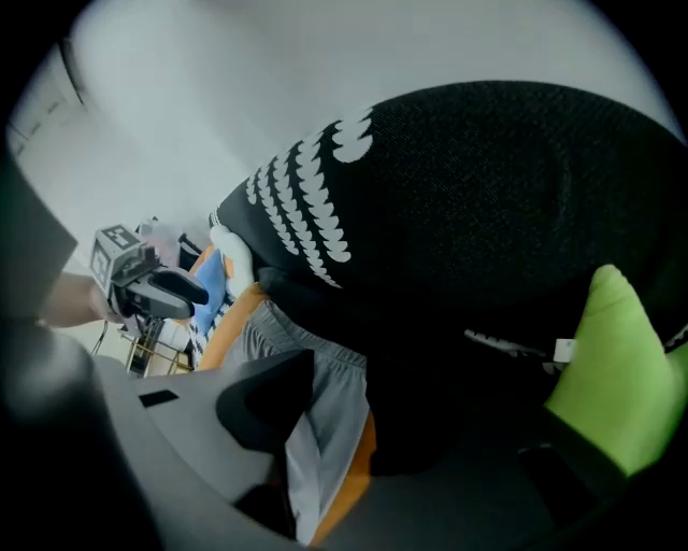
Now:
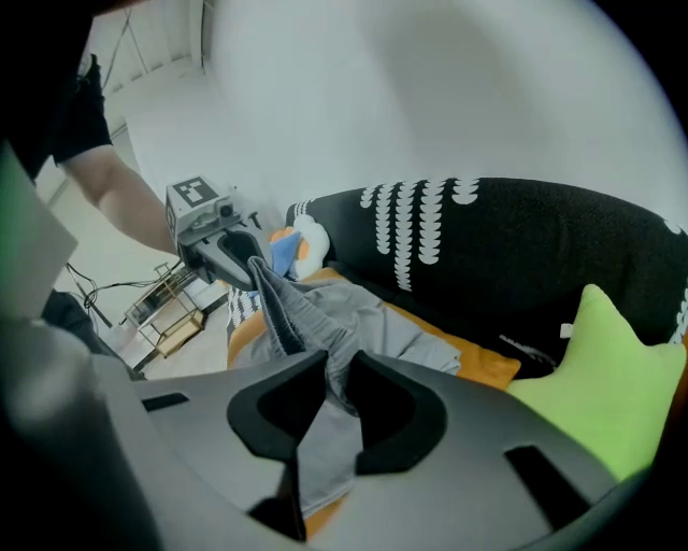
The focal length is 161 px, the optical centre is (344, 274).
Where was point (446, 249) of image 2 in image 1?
[355, 239]
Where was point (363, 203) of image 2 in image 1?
[251, 199]
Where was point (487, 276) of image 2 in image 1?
[426, 268]
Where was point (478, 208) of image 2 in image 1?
[380, 159]
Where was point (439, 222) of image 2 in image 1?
[329, 202]
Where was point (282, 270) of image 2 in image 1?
[219, 295]
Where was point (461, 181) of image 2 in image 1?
[344, 121]
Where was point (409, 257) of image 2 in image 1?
[319, 256]
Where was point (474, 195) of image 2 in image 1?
[367, 138]
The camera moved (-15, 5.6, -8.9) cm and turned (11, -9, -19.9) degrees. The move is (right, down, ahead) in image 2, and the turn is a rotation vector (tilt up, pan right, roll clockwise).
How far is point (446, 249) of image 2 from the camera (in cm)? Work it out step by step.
Match in image 1: (355, 239)
Lens distortion: too large to triangulate
Depth ≈ 28.9 cm
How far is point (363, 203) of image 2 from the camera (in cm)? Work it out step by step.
Match in image 1: (251, 199)
Lens distortion: too large to triangulate
Depth ≈ 44.9 cm
